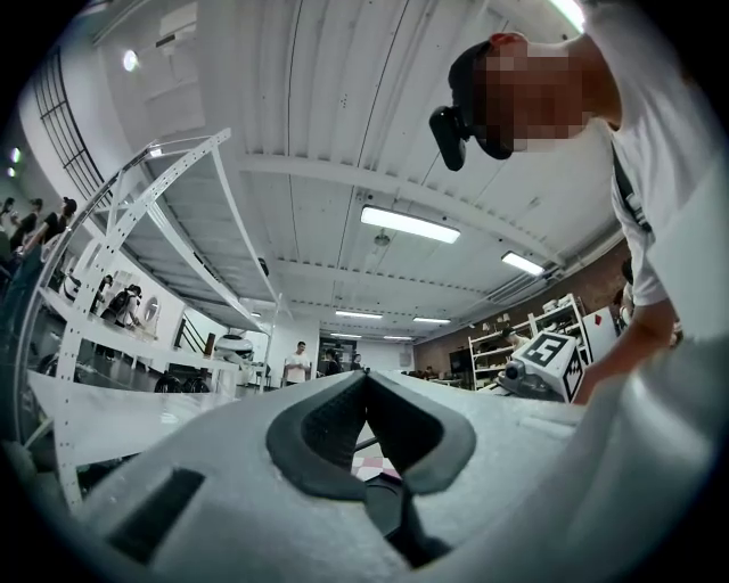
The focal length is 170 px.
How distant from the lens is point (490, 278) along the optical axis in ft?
11.202

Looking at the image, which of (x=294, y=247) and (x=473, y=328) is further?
(x=473, y=328)

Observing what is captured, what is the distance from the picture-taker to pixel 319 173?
4.862 feet

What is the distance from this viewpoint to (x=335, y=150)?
1428 millimetres

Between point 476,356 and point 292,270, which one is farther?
point 476,356

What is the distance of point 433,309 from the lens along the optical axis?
4.668 m

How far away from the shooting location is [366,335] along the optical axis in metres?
4.808

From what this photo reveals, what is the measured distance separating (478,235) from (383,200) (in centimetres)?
161.3

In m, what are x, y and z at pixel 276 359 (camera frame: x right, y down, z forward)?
(-2.712, 2.157, 4.690)

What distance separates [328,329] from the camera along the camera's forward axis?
4784 millimetres

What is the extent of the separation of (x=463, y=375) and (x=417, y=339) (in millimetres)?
1781

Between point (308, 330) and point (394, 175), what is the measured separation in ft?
15.114

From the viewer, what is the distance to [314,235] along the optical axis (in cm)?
250.7

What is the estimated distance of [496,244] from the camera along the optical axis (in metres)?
2.463

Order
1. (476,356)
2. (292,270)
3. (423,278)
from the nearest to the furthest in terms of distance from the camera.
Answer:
(292,270), (423,278), (476,356)

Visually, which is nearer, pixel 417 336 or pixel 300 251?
pixel 300 251

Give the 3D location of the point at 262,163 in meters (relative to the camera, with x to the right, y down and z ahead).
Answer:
(-1.042, -1.273, 1.364)

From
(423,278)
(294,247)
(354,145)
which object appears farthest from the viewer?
(423,278)

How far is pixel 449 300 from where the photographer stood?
420.2 cm

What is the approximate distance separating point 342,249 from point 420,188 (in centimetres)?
155.0

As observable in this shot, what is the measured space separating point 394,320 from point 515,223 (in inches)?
142.06

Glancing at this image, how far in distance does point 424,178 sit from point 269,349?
2.688m

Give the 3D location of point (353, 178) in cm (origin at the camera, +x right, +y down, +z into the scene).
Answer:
(-11.7, -111.0, 155.3)
